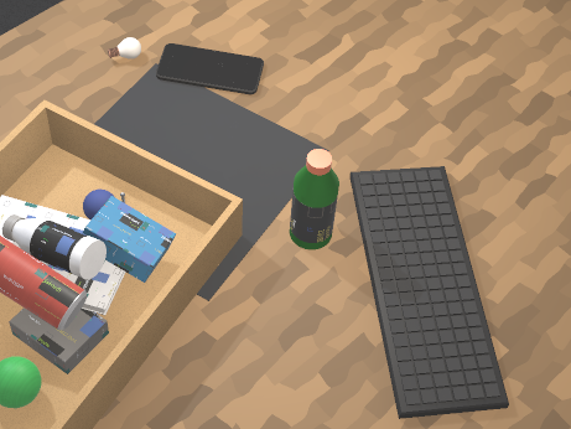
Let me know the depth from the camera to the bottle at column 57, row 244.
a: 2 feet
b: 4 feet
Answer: b: 4 feet
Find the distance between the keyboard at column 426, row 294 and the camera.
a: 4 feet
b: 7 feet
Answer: a: 4 feet
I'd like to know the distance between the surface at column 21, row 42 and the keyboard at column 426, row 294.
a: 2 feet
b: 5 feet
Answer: a: 2 feet
